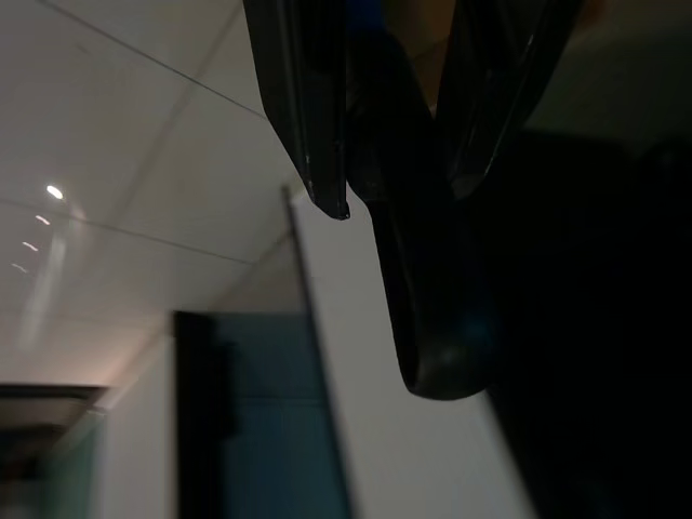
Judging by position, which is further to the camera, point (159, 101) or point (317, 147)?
point (159, 101)

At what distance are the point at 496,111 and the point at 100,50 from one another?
960mm

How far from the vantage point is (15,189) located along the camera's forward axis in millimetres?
942

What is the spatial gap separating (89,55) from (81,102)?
95 mm

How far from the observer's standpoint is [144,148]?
3.120 feet

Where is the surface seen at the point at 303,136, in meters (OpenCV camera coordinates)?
(-0.007, -0.021, 0.072)

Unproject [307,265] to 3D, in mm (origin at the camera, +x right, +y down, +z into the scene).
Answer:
(-86, 5, 938)

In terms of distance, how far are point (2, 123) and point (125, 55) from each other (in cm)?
28.9

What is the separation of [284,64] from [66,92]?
39.06 inches

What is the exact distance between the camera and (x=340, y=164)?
0.255 ft

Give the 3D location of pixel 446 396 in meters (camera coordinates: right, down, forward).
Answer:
(0.017, 0.023, 0.073)

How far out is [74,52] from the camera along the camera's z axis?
0.800 metres

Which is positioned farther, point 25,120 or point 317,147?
point 25,120

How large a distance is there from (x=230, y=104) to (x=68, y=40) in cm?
30.6

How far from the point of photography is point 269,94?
7.0 centimetres

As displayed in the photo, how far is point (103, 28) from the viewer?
30.86 inches

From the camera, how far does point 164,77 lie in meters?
0.855

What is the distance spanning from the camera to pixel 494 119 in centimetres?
7.4

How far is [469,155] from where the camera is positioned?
0.081 metres

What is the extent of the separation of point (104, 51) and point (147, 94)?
10.1cm
